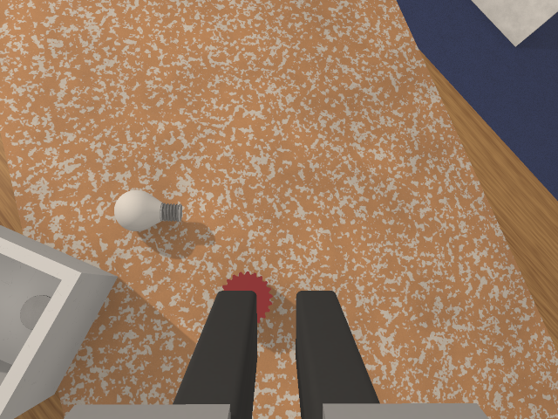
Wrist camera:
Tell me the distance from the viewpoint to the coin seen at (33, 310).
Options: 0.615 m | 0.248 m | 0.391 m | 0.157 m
0.248 m
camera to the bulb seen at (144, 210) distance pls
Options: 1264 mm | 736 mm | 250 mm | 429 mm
250 mm
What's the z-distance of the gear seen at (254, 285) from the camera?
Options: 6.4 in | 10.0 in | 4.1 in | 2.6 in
10.0 in
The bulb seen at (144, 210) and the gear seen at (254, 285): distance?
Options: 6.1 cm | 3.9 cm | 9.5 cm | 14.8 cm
9.5 cm
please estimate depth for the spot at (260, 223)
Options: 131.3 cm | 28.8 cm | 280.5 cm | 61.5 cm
28.8 cm
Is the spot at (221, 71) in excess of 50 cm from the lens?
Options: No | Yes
No
